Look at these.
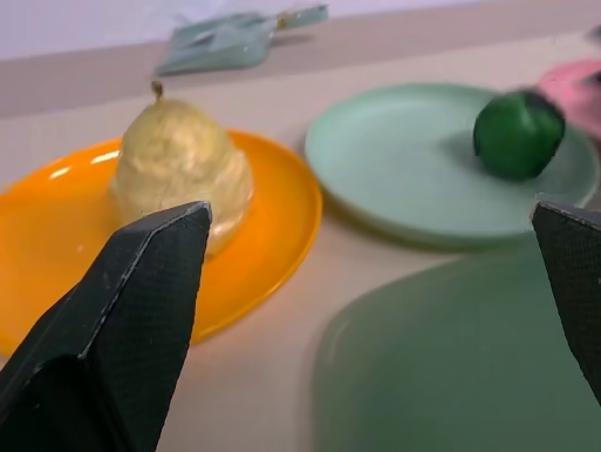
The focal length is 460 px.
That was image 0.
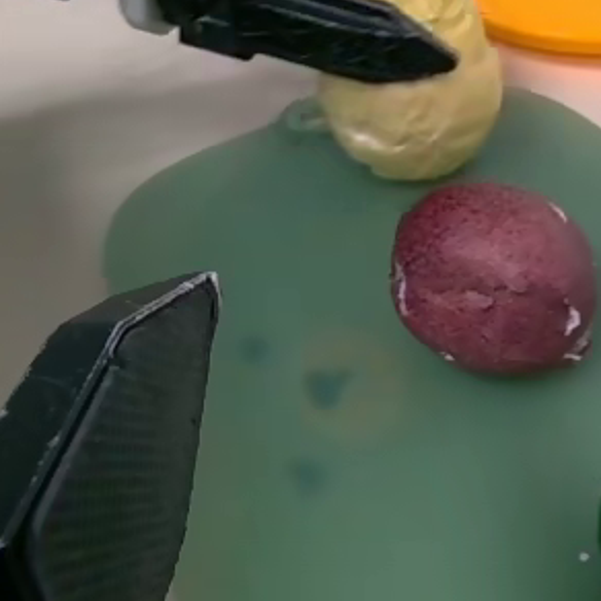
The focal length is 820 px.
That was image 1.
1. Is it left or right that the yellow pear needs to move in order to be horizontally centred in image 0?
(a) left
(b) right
b
